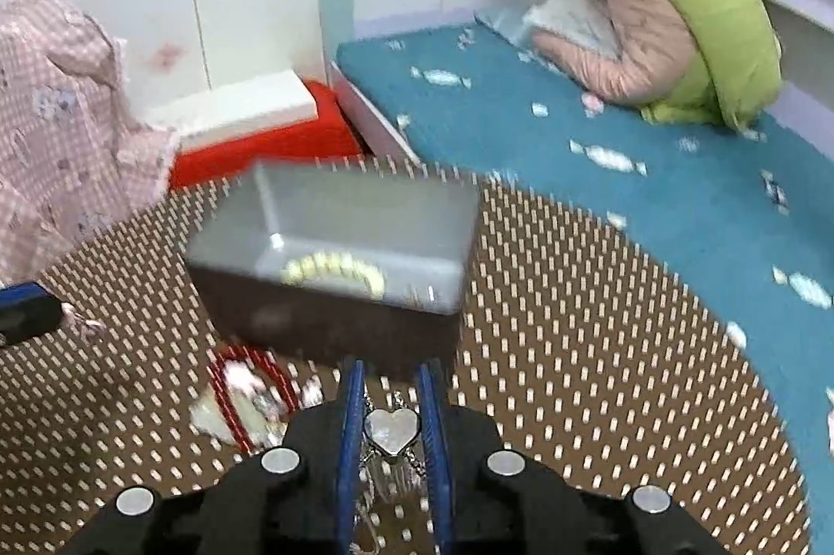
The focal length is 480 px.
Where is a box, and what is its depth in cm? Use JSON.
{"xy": [404, 230], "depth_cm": 29.7}
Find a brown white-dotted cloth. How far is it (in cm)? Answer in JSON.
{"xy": [605, 372], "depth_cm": 24.3}
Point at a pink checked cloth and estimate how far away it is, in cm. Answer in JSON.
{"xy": [2, 150], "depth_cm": 63.3}
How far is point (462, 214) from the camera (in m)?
0.275
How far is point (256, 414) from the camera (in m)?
0.228
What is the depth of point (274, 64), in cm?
138.4
